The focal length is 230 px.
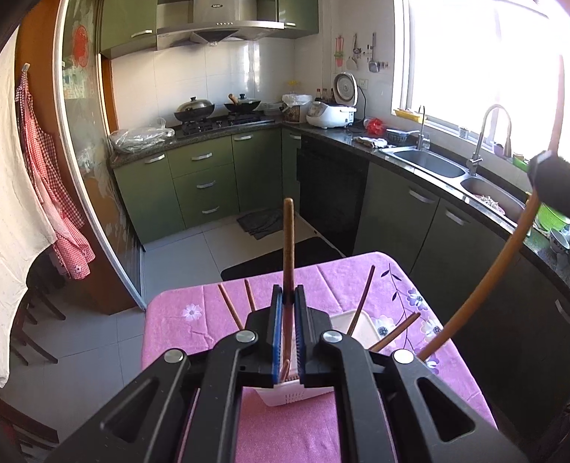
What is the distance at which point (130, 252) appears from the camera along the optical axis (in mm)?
1303

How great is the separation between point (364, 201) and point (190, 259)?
1.254 meters

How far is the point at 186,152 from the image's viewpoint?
4.580 ft

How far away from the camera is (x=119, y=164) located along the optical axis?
46.28 inches

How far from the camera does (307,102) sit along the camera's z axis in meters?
1.459

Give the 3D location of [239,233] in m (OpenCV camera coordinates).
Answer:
(-0.369, 0.017, 1.826)

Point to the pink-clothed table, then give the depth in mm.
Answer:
(289,431), 240 mm

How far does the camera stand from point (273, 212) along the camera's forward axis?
2.001 m

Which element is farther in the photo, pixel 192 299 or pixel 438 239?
pixel 438 239

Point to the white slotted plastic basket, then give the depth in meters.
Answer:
[289,395], 0.229 meters

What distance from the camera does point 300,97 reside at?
4.754 ft

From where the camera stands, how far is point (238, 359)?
6.8 centimetres

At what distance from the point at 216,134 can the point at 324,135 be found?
739mm

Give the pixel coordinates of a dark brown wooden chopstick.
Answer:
(289, 253)

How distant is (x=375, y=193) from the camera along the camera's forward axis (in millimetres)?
1042

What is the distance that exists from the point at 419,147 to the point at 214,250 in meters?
1.570

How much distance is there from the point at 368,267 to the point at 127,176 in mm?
1537

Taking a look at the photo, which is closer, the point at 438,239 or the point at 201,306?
the point at 201,306

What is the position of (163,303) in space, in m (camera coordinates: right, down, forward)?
(-0.264, 0.156, 0.430)

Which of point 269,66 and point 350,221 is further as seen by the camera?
point 269,66
